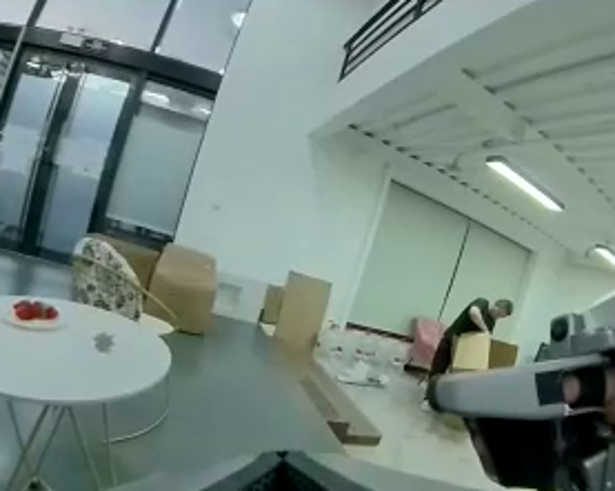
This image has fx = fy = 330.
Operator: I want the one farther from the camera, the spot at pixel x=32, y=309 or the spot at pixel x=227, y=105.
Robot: the spot at pixel x=227, y=105
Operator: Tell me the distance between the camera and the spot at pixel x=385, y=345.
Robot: about 4.57 m
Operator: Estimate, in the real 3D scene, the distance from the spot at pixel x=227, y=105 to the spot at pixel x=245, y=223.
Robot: about 1.42 m
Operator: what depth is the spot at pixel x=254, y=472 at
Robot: about 0.08 m
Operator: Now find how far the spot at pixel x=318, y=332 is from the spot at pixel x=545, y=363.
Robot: about 4.11 m
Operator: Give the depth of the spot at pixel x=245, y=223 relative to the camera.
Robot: about 3.94 m
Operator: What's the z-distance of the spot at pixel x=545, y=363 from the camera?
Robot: about 0.17 m
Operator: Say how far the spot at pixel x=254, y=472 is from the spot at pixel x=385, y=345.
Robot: about 4.82 m
